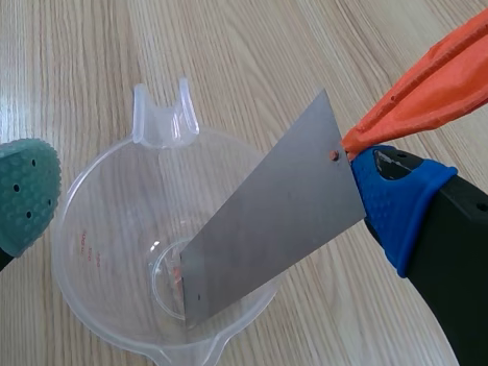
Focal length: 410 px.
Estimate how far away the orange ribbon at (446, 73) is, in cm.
9.4
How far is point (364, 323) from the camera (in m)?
0.22
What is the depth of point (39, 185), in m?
0.10
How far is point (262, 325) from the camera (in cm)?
22.2
